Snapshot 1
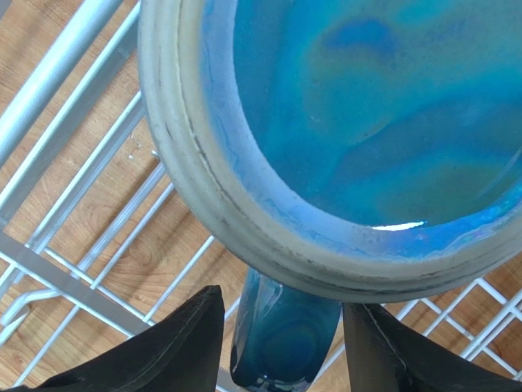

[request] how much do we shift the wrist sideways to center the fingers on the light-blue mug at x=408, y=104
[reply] right: 2.2 cm
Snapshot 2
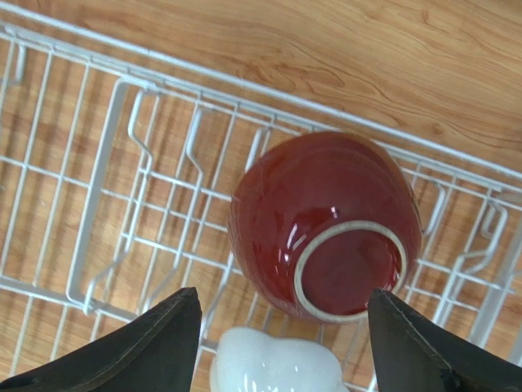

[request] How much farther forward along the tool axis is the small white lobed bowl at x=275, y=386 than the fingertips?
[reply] 2.1 cm
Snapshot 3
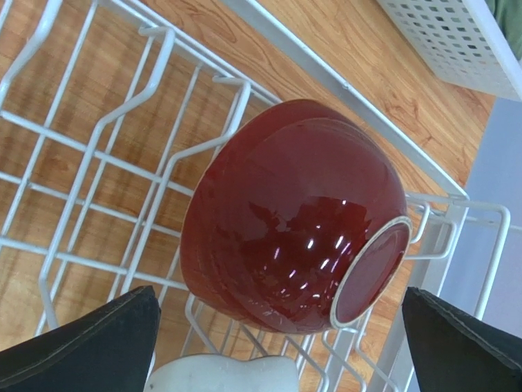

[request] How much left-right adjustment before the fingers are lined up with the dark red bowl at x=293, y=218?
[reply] right: 0.4 cm
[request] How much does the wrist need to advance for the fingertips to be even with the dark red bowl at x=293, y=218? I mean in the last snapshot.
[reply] 3.7 cm
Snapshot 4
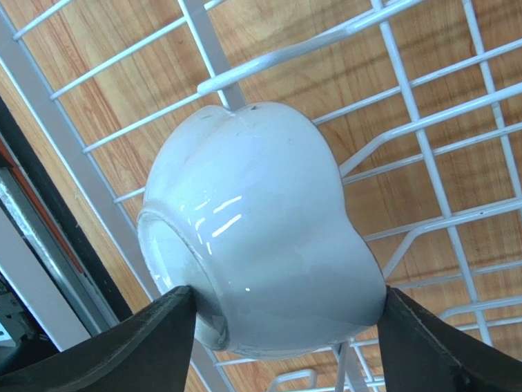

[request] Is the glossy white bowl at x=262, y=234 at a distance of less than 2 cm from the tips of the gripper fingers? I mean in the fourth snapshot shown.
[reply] no
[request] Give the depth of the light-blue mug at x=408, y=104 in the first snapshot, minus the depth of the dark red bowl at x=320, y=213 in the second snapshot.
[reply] -14.4 cm
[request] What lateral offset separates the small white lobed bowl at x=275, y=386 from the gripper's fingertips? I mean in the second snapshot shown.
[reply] left: 0.4 cm
